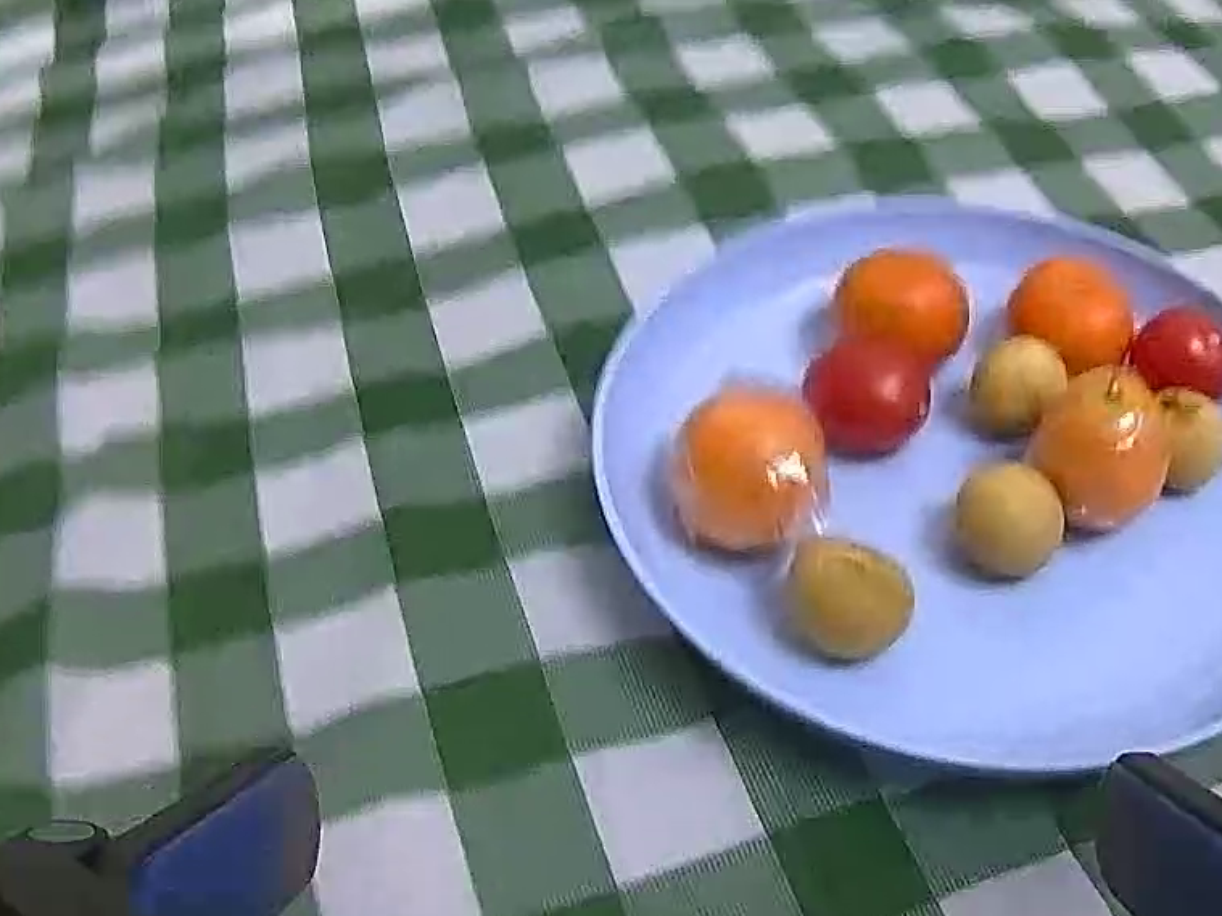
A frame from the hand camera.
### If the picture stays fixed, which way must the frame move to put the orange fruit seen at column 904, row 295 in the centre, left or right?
right

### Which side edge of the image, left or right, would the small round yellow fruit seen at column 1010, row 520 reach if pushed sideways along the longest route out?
left

